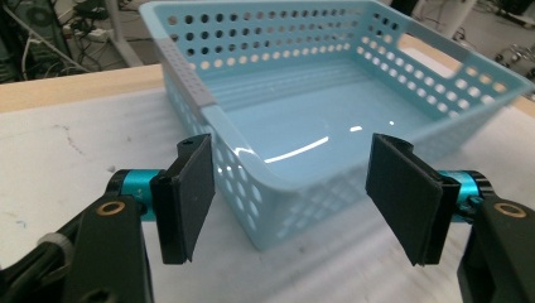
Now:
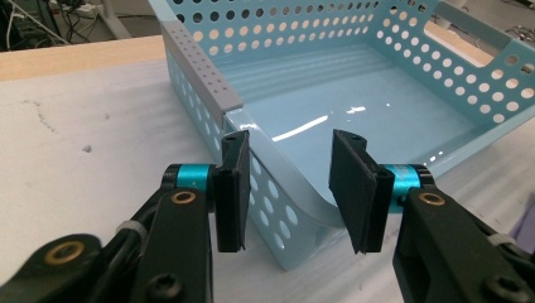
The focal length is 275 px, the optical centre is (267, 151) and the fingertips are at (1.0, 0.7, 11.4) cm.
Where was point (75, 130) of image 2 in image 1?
[100, 152]
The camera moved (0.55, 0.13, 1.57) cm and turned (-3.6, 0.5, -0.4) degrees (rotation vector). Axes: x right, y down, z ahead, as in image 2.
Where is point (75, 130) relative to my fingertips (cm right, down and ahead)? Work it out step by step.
Same point in image 1: (100, 152)
Lens distortion: small
Without the rotation = (100, 152) rotated by (3.6, -0.5, 0.4) degrees = (96, 133)
Disparity in x = 96 − 75 = 21 px
Pixels from centre = 96 − 267 = -171 px
Depth = (focal length × move right − pixels from centre × move ahead) / disparity = (275 × 0.55 − (-171) × 1.57) / 21 = (151.25 − (-268.47)) / 21 = 419.72 / 21 = 20.0 cm
Right of the camera ≈ -14.2 cm
Down from the camera ≈ -1.5 cm
From the fingertips = (right, down, depth) − fingertips = (-14.2, -1.5, 20.0) − (1.0, 0.7, 11.4) = (-15.2, -2.2, 8.6) cm
Between the fingers? no
